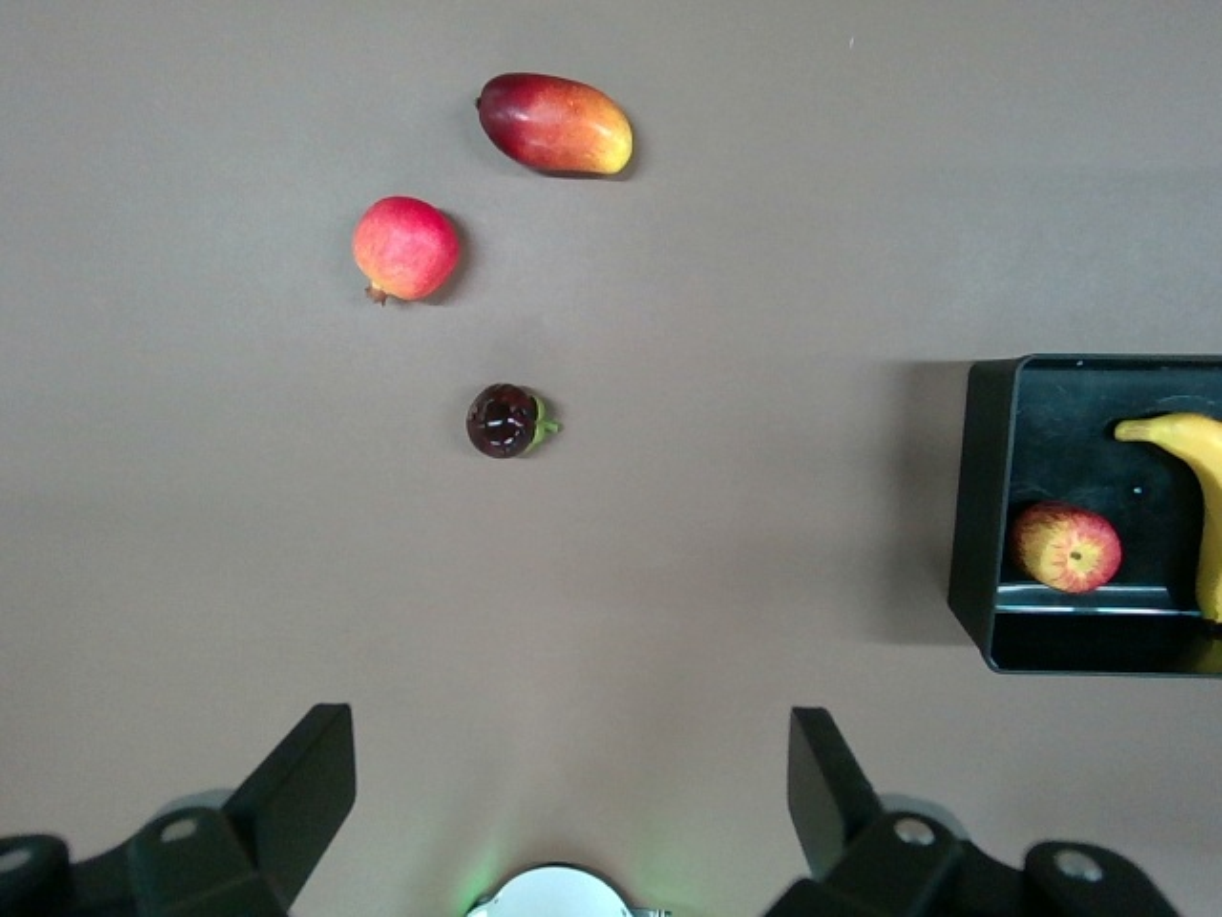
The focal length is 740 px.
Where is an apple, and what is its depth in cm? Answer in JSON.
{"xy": [1062, 543], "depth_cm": 57.1}
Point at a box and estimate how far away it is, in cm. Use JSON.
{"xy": [1041, 415], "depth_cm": 62.0}
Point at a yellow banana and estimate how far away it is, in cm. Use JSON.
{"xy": [1190, 438], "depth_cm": 57.4}
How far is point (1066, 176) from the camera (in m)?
0.587
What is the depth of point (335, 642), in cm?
69.3
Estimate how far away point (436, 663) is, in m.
0.691
